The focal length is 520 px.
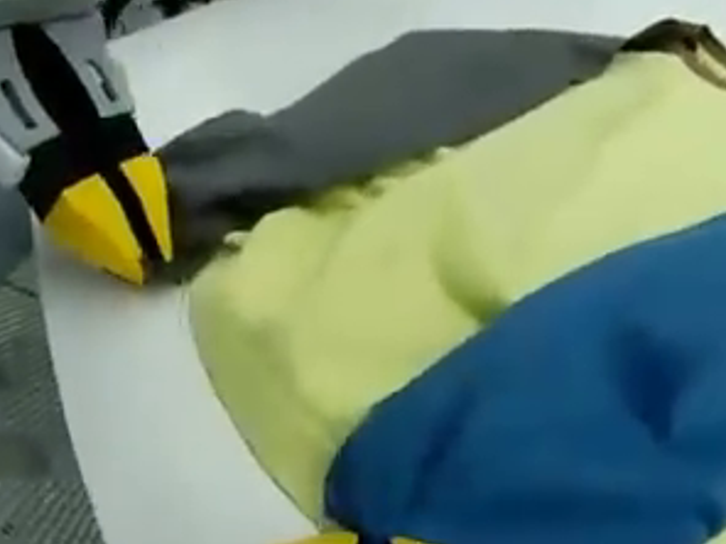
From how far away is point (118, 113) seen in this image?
0.670ft

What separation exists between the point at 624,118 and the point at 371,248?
170 millimetres

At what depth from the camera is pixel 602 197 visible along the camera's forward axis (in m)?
0.21

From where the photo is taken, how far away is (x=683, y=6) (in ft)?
1.48

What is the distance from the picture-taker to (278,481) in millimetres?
139

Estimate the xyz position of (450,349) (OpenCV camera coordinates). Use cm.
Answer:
(2.8, 2.5, 16.3)

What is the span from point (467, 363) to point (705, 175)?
175mm

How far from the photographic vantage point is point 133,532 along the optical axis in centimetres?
13.0

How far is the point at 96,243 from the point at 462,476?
0.15 meters

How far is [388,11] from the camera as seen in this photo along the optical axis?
0.44m

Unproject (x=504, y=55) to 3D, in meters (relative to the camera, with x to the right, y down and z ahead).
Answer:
(0.094, -0.146, 0.318)

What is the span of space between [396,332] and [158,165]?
128 mm

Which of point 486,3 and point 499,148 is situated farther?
point 486,3

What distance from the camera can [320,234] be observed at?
21.3 cm

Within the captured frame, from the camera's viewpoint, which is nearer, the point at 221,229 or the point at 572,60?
the point at 221,229

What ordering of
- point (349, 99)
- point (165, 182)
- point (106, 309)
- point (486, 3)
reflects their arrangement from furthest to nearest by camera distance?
1. point (486, 3)
2. point (349, 99)
3. point (165, 182)
4. point (106, 309)

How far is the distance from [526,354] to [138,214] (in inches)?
6.24

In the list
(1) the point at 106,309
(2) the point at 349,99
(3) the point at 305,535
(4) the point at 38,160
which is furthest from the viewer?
(2) the point at 349,99

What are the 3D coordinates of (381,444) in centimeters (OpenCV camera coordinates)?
(0.5, 4.6, 13.4)

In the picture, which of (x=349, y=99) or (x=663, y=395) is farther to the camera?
(x=349, y=99)

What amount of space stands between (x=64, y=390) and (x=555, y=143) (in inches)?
9.86

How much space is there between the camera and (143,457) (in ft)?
0.49

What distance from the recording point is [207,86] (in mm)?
352
